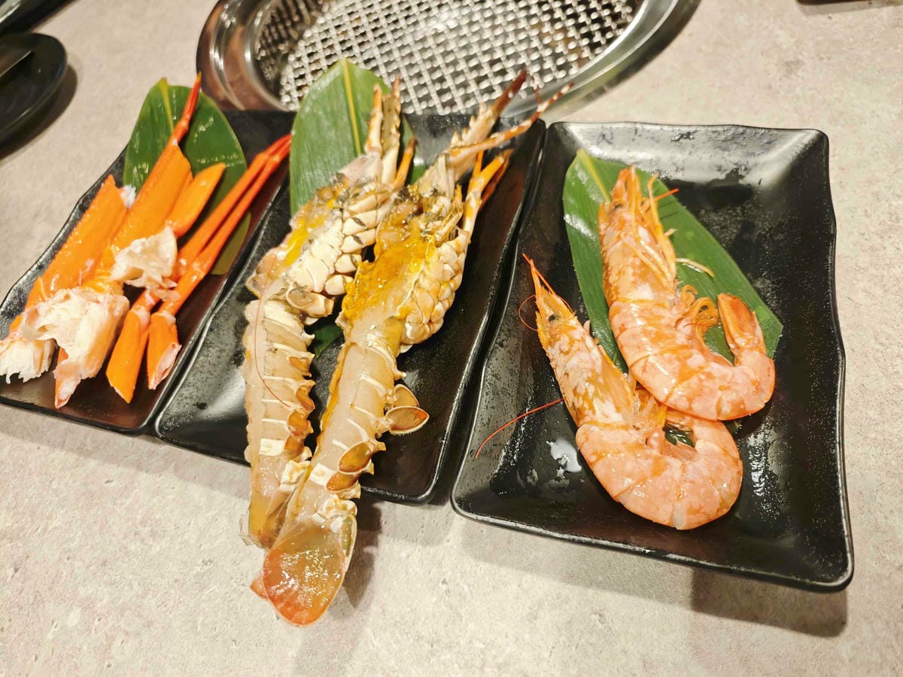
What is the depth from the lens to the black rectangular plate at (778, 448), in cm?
27.1
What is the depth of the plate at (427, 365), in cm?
30.9
